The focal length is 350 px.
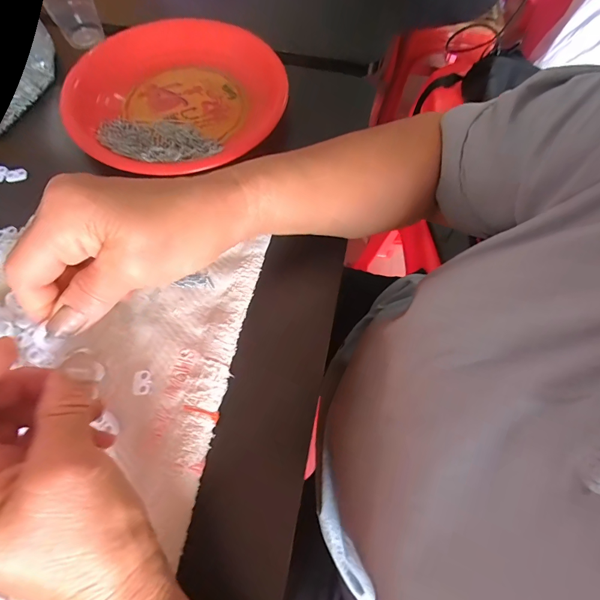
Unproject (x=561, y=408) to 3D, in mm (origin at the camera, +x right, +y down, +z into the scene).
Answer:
(122, 50, 162)

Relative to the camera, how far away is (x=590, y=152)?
18.8 centimetres

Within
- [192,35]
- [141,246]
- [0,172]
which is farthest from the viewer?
[192,35]

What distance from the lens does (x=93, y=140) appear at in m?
0.342

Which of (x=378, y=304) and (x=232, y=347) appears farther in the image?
(x=378, y=304)

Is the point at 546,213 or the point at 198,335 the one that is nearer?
the point at 546,213

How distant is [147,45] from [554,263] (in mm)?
496

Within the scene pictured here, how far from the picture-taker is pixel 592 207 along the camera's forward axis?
0.182 metres

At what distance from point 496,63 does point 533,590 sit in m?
0.857

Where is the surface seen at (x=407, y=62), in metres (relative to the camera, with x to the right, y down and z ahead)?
(0.333, -0.738, 1.086)

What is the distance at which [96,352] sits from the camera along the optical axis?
269 millimetres

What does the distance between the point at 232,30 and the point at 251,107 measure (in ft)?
0.348

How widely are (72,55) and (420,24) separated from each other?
34.71 inches

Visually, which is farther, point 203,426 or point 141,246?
point 203,426

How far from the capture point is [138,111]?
1.249ft

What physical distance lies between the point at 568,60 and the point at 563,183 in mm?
1336

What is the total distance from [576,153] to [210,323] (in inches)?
10.25

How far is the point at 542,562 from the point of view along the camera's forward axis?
0.150m

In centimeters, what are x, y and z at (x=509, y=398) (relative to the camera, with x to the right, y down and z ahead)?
(10.8, 5.1, 18.1)

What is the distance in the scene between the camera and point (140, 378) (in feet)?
0.862

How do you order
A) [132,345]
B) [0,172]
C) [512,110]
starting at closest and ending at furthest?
[512,110] < [132,345] < [0,172]

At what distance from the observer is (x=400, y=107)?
4.347 feet

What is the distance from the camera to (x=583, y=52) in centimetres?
109.4
